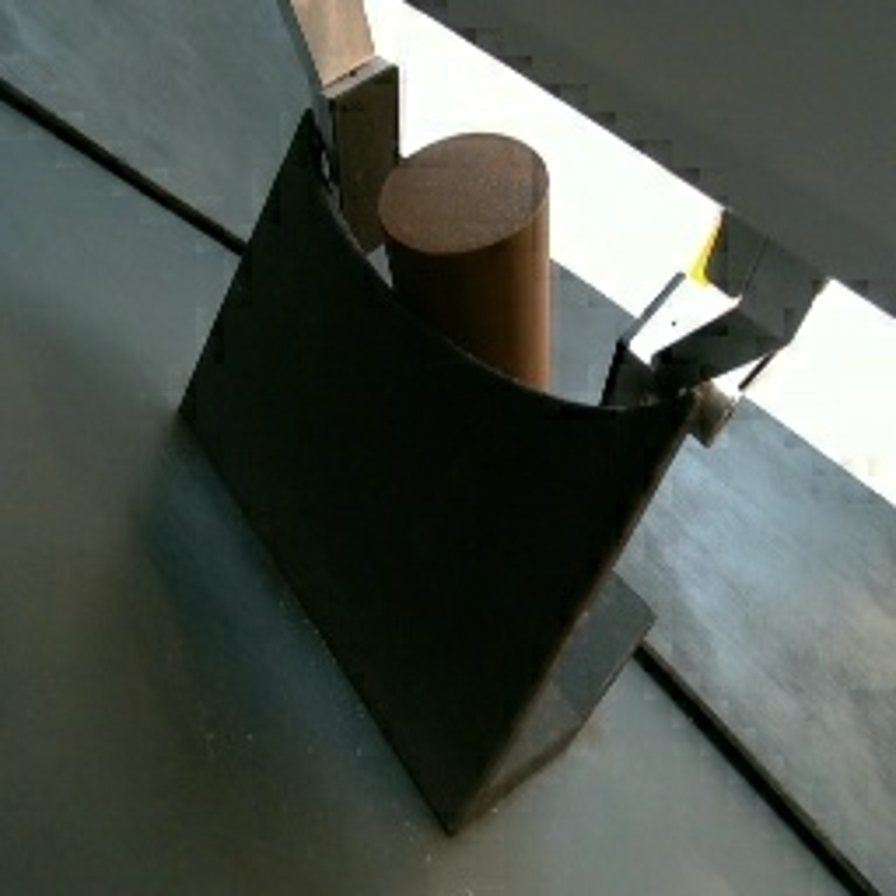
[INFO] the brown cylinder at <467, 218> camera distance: 12.1 cm
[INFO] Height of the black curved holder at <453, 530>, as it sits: 6.6 cm
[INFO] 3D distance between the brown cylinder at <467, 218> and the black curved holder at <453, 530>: 5.1 cm
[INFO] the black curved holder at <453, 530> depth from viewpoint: 11.2 cm
